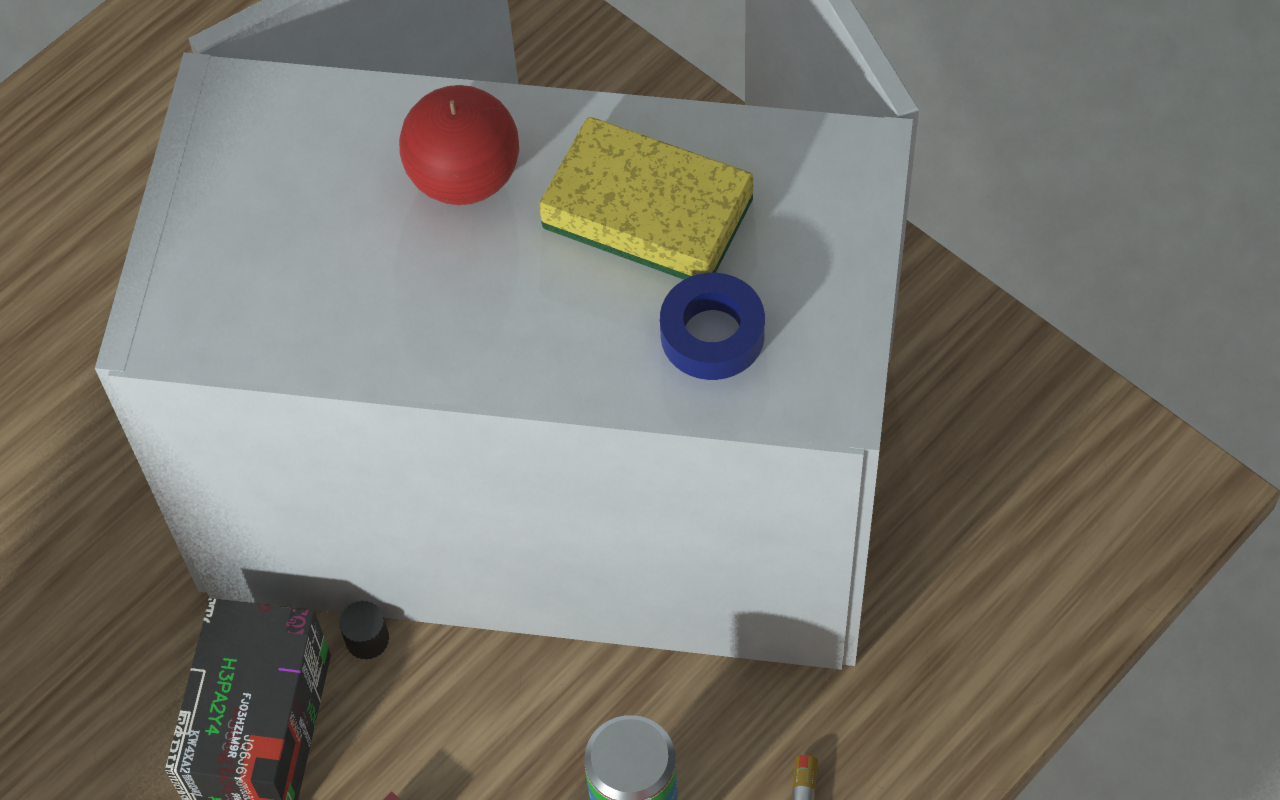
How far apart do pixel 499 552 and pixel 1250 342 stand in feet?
3.776

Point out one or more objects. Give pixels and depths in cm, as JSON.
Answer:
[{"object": "box", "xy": [249, 703], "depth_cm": 149.6}]

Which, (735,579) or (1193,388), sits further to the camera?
(1193,388)

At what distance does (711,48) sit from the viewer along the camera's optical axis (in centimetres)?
259.1

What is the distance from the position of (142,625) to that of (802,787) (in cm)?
44.9

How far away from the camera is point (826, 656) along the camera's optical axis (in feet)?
5.106

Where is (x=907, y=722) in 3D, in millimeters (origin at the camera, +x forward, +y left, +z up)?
(1552, -171, -207)

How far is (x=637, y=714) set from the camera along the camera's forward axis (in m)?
1.561

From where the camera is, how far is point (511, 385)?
4.390 feet

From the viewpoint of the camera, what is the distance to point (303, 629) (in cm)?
151.9

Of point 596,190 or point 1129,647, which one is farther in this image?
point 1129,647

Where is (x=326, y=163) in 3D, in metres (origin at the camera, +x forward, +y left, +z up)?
(1.414, 0.183, 0.138)

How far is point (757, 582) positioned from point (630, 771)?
0.147 metres

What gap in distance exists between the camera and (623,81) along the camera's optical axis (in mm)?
1805

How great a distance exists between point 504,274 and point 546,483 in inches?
4.84

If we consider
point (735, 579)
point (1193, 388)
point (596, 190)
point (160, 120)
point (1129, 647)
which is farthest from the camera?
point (1193, 388)

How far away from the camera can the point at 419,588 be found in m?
1.550

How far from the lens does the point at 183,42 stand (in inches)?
72.32
